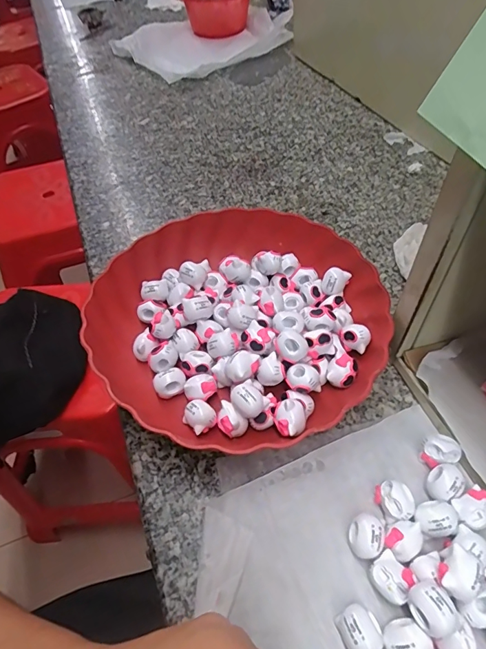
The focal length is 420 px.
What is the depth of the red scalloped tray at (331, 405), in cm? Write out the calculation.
Endpoints: (82, 331), (393, 331)
Actual size ≈ 27.3 cm
Size in the image = 393 - 82 = 311 px
Depth = focal length · actual size / size in the image = 420 · 27.3 / 311 = 36.9 cm
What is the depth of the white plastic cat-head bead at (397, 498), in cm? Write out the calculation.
Endpoints: (392, 480), (392, 522)
Actual size ≈ 2.8 cm
Size in the image = 522 - 480 = 42 px
Depth = focal length · actual size / size in the image = 420 · 2.8 / 42 = 28.0 cm
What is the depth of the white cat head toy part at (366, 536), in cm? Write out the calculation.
Endpoints: (366, 513), (366, 560)
Actual size ≈ 3.0 cm
Size in the image = 560 - 513 = 47 px
Depth = focal length · actual size / size in the image = 420 · 3.0 / 47 = 26.8 cm
